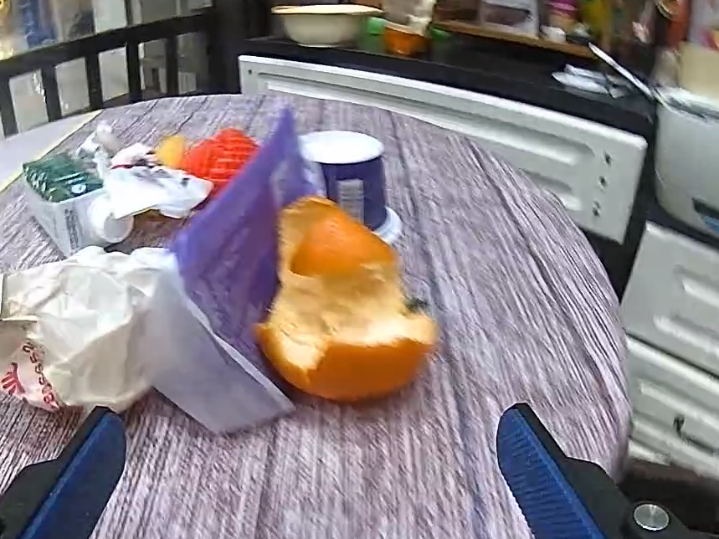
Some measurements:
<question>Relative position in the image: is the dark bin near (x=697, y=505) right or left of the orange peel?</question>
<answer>Right.</answer>
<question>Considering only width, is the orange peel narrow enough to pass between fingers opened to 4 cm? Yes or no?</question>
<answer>No.</answer>
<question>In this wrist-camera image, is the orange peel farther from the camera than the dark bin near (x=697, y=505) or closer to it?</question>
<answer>Closer.</answer>
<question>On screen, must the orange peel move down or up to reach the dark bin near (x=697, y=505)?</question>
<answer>Down.</answer>
